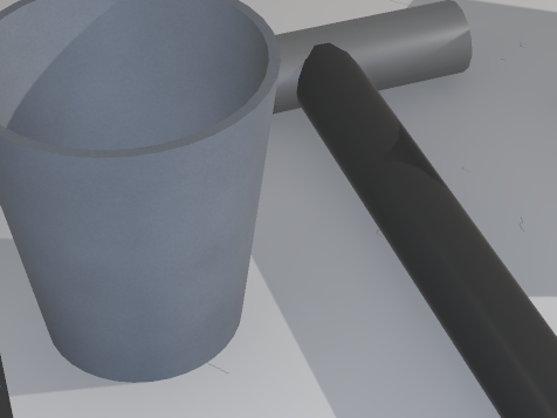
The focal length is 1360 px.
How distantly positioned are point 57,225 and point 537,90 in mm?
219

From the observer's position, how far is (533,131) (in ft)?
1.555

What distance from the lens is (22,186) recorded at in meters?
0.335

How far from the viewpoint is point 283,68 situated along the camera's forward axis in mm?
466

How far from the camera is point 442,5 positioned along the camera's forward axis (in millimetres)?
488

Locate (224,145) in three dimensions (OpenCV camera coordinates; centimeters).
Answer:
(-1.3, -1.5, 33.0)

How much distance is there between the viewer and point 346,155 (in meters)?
0.436

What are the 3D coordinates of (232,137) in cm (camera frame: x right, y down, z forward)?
(-1.1, -1.7, 33.1)

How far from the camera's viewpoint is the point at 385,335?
0.399 metres

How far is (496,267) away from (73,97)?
0.131m

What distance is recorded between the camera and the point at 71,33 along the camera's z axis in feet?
1.255

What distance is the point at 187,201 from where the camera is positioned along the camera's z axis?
1.102ft
